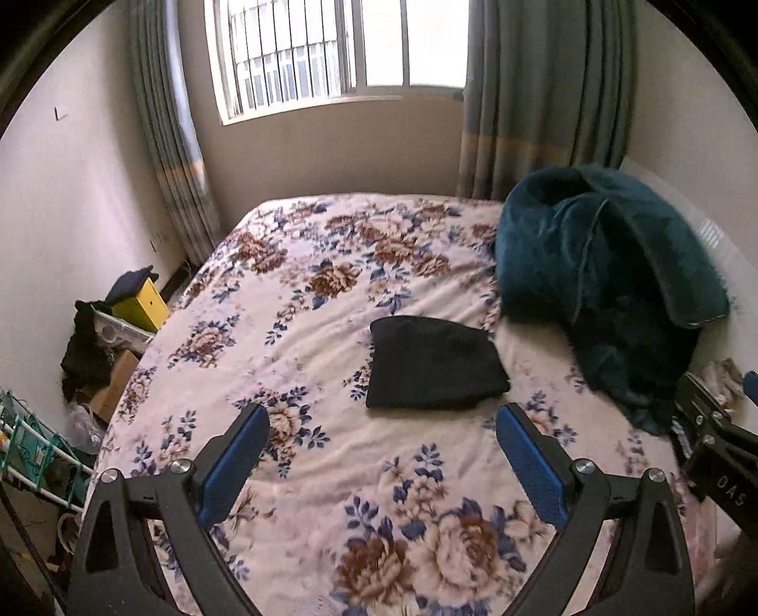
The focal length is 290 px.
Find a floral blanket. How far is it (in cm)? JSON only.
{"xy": [361, 512], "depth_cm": 43.3}
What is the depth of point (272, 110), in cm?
116.1
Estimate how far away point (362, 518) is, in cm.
42.5
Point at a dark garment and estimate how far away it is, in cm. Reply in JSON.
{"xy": [427, 362], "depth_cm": 65.2}
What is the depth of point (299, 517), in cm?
41.7
